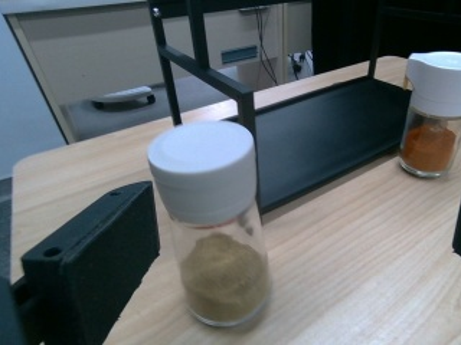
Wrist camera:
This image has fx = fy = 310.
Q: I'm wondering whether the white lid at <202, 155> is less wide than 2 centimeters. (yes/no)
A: No
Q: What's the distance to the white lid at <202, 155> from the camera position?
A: 18.0 centimeters
